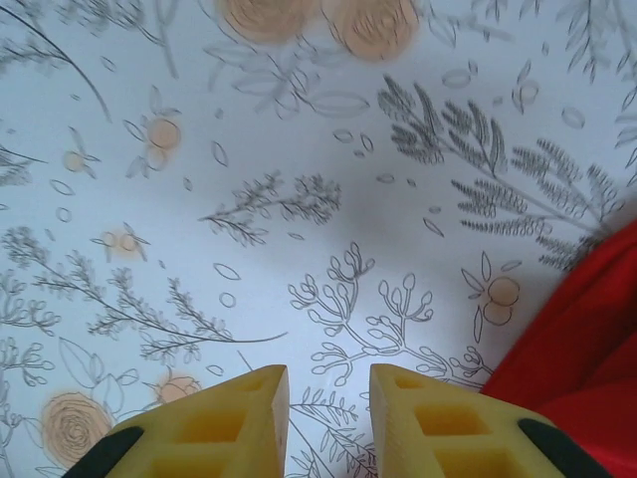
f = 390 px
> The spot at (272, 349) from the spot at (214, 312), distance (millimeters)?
About 27 mm
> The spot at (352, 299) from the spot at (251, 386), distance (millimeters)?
About 71 mm
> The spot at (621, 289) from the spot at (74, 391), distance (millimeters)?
About 219 mm
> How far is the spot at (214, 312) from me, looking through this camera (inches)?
About 6.1 in
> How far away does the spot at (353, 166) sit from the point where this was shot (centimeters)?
About 14.0 cm
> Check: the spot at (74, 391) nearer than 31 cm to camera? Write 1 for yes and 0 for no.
1
